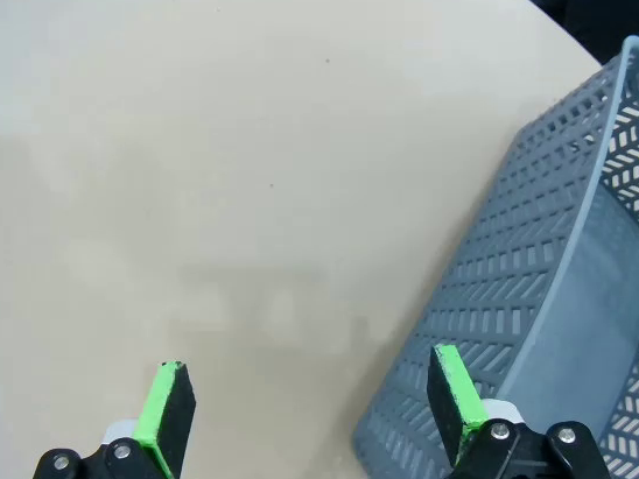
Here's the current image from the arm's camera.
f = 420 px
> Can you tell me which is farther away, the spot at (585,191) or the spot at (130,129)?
the spot at (130,129)
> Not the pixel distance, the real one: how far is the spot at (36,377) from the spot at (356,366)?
0.201 m
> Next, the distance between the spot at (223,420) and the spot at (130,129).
0.187 m
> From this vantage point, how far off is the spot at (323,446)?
0.236 m
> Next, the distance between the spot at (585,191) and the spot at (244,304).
0.189 m
